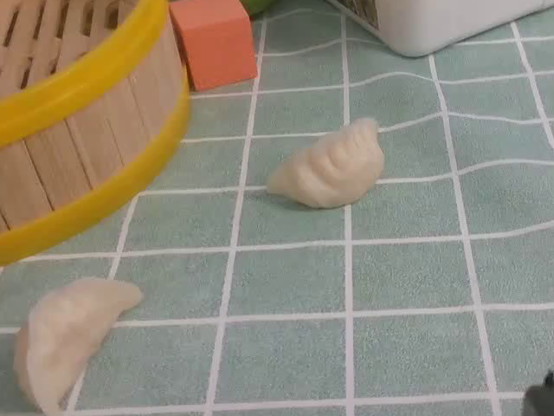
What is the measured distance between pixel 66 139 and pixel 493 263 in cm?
17.7

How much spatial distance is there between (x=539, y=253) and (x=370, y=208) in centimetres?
7.3

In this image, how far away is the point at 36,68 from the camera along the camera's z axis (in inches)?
16.09

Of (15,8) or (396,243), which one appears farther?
(15,8)

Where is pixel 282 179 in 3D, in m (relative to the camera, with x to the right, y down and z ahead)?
(0.002, -0.012, 0.339)

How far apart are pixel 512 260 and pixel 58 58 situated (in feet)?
0.83

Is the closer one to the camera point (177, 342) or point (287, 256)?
point (177, 342)

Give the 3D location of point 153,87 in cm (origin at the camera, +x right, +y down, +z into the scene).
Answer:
(-5.5, -5.4, 36.3)

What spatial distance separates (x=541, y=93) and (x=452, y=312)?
156 millimetres

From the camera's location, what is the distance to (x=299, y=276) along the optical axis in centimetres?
30.9

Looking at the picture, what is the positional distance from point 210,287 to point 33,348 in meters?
0.07

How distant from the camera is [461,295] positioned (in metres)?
0.29

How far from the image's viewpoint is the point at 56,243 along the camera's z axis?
1.125ft

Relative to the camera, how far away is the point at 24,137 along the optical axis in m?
0.31

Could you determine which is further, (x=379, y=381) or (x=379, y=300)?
(x=379, y=300)

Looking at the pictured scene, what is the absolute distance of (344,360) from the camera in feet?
0.90

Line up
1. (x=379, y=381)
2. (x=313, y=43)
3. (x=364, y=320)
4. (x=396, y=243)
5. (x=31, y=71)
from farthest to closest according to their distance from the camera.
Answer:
(x=313, y=43) > (x=31, y=71) > (x=396, y=243) > (x=364, y=320) > (x=379, y=381)

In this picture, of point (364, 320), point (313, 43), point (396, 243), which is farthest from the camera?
point (313, 43)

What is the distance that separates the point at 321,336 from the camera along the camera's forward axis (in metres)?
0.28

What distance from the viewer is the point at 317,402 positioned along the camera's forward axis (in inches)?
10.31

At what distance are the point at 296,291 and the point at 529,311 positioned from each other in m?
0.09

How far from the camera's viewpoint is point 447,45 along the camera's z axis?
17.04 inches

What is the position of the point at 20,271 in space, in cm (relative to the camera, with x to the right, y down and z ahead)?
(-10.6, 2.7, 33.2)
